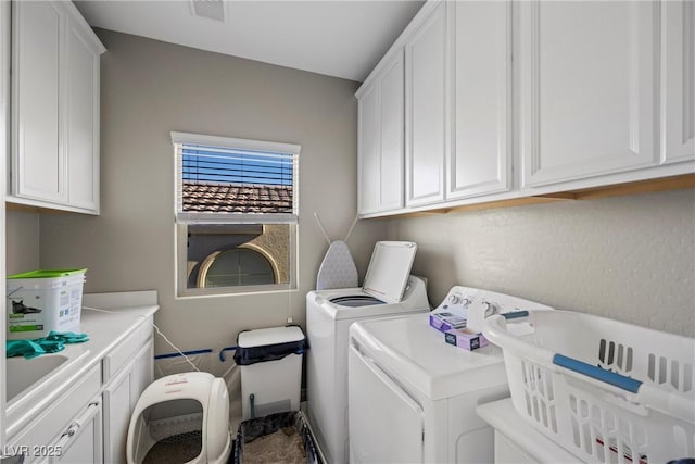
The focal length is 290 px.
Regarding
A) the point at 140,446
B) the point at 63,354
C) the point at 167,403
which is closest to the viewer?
the point at 63,354

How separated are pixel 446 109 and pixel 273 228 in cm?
162

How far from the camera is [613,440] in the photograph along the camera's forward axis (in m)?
0.75

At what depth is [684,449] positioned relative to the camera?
24.0 inches

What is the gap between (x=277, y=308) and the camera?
2.36 meters

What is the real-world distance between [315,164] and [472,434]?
207 cm

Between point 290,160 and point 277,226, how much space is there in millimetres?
567

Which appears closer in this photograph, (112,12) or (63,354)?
(63,354)

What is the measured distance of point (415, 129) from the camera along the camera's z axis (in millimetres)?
1747

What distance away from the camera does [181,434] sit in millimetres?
1993

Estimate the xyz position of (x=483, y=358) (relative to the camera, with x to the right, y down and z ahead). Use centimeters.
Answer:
(51, 47, 110)

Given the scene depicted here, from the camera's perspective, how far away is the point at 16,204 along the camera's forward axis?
4.75 feet

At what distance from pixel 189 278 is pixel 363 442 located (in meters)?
1.69

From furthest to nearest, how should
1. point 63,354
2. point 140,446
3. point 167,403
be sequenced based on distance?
1. point 167,403
2. point 140,446
3. point 63,354

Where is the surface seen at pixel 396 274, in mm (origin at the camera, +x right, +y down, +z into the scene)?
(348, 298, 2070)

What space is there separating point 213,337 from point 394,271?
1432mm

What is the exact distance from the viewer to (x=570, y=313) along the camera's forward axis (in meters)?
1.15

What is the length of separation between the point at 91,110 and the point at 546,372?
2.62 meters

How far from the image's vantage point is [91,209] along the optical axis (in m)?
1.83

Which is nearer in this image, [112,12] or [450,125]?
[450,125]

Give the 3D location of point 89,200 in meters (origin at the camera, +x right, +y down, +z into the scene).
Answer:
(-1.58, -0.19, 1.81)

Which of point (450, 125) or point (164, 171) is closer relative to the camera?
point (450, 125)

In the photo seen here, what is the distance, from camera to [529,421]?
0.83 m
